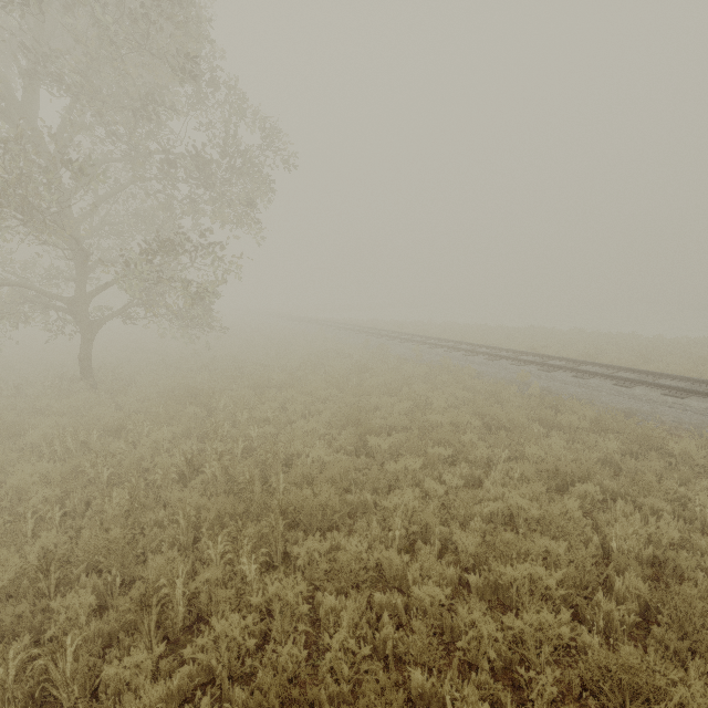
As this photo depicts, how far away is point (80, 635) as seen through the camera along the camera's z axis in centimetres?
357

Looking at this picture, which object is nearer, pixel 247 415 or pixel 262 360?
pixel 247 415

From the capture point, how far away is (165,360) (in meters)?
16.0

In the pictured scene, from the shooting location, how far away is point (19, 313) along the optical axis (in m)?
12.3

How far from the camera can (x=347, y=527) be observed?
5629 millimetres

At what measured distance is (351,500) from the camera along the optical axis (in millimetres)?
6004

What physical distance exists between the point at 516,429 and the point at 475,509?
150 inches

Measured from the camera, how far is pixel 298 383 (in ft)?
43.3

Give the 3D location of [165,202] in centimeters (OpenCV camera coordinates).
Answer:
(-680, -545, 1277)

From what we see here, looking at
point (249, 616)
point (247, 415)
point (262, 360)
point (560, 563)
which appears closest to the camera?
point (249, 616)

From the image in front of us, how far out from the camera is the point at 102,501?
215 inches

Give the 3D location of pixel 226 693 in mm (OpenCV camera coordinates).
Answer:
(-1134, 3010, 3143)

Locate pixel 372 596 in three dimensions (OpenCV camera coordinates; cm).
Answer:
(22, 290, 423)

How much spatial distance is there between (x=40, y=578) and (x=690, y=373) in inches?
746

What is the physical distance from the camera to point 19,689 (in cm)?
312

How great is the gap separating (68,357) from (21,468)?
15.4m

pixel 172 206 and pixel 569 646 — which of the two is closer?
pixel 569 646

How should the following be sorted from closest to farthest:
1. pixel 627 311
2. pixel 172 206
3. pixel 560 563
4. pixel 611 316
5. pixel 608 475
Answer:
pixel 560 563 < pixel 608 475 < pixel 172 206 < pixel 611 316 < pixel 627 311

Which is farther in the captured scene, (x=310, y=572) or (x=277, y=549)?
(x=277, y=549)

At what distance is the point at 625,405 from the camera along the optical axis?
378 inches
